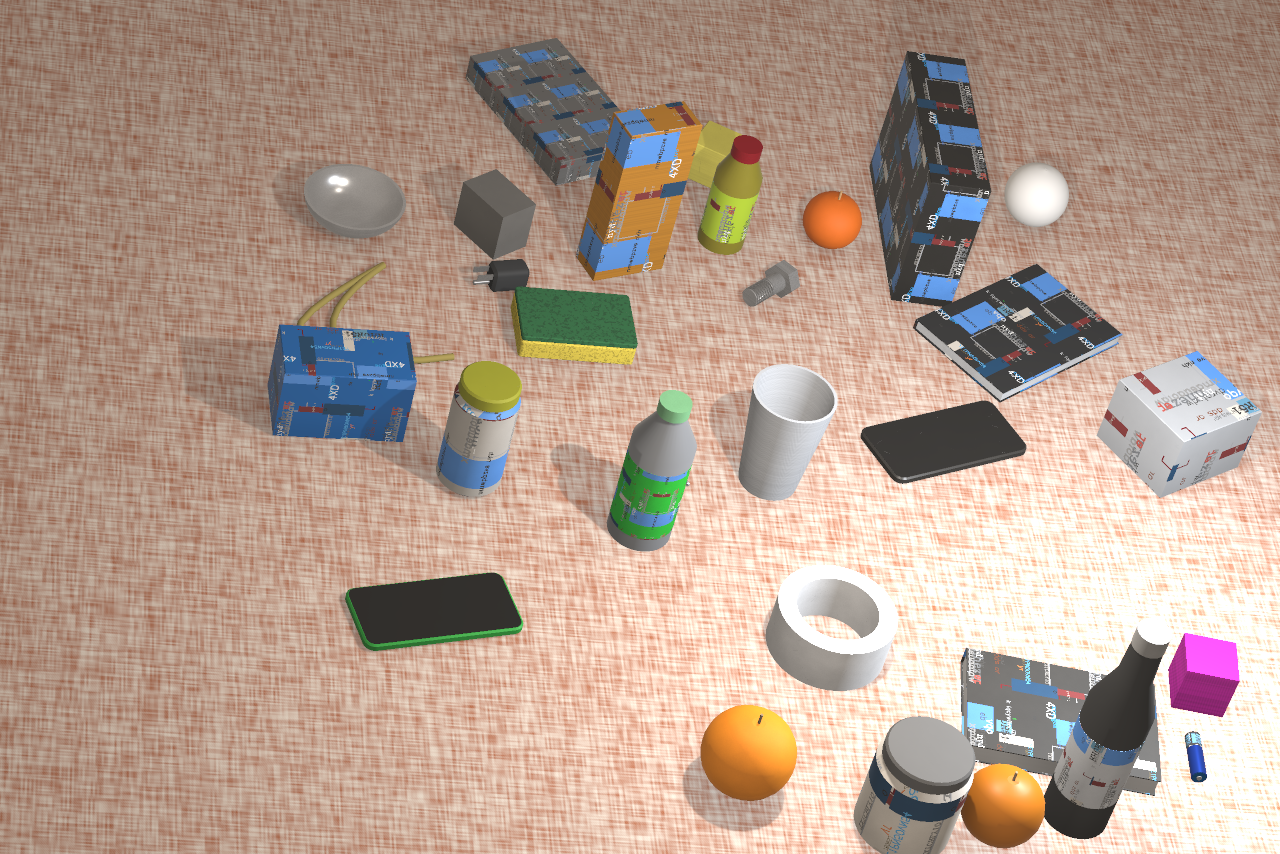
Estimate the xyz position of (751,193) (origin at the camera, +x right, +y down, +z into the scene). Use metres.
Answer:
(0.111, -0.232, 3.531)

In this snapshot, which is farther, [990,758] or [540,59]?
[540,59]

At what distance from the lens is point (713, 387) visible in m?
3.425

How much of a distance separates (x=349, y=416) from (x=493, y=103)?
547 mm

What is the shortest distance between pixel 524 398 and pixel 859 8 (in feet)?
2.698

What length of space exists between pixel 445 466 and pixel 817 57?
0.862m

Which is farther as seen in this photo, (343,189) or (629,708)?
(343,189)

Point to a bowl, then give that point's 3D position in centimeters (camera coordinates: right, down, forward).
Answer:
[354, 200], at (-28.2, -22.4, 351.1)

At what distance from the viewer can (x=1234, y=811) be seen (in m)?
3.152

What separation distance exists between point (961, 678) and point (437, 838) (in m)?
0.543

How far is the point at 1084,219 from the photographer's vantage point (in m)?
3.753

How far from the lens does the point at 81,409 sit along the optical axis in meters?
3.215

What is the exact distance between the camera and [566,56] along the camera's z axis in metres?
3.716

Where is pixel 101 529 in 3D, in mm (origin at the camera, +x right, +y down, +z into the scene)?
(-472, 90, 3109)

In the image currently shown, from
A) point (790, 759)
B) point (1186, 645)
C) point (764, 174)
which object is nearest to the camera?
point (790, 759)

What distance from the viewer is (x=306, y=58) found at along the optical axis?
3.670 meters

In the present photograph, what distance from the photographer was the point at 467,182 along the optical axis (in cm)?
348.8

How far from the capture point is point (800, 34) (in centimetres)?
389.2
